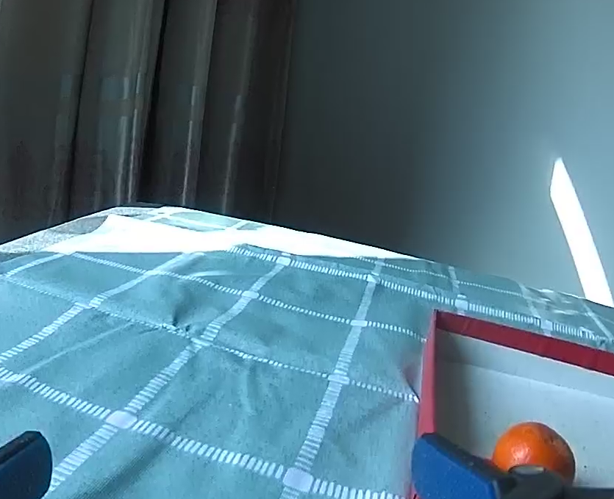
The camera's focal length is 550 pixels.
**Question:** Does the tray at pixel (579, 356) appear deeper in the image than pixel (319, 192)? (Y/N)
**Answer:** N

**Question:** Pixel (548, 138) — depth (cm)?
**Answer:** About 110.1cm from the camera.

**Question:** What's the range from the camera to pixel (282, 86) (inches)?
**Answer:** Depth: 52.6in.

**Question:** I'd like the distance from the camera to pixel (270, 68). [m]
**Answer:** Its depth is about 1.312m.

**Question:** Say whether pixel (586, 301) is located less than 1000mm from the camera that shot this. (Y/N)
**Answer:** Y

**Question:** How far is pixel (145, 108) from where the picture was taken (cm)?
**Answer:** It's 96.1cm away.

